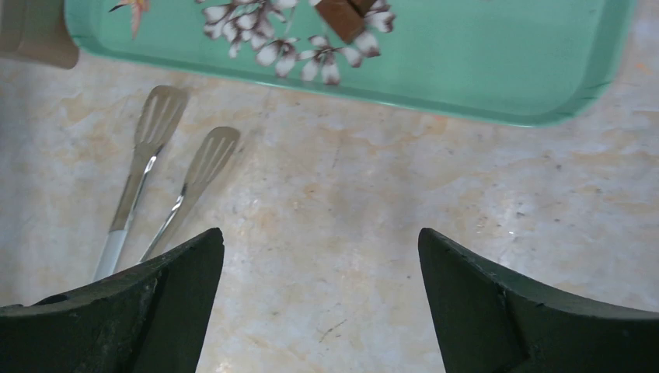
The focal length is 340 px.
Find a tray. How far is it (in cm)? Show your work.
Position in the image: (502, 61)
Edge pixels: (144, 63), (618, 63)
Size in the image = 618 - 144 = 474 px
Real size ≈ 35.8 cm
Distance from the camera = focal length · real size / size in the image = 340 · 35.8 / 474 = 25.7 cm
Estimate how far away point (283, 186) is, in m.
0.286
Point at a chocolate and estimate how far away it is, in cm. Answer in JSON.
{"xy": [346, 15], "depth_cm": 24.4}
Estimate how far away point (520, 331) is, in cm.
7.2
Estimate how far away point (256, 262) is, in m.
0.295
